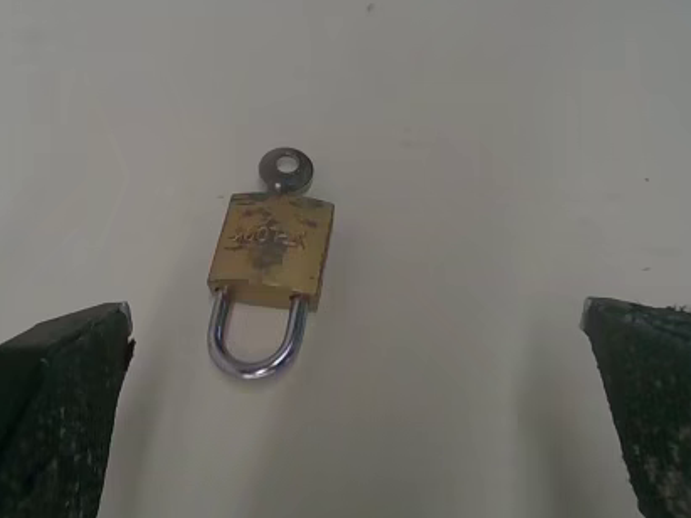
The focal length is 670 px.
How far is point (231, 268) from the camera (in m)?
0.141
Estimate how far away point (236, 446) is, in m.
0.130
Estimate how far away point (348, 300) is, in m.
0.143
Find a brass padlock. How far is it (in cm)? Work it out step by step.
Location: (271, 251)
Edges: (214, 254), (321, 272)
Size in pixels = √((321 − 214)² + (272 − 254)²) = 109 px
Real size ≈ 2.4 cm
Depth = focal length × real size ÷ size in pixels = 670 × 2.4 ÷ 109 = 14.8 cm
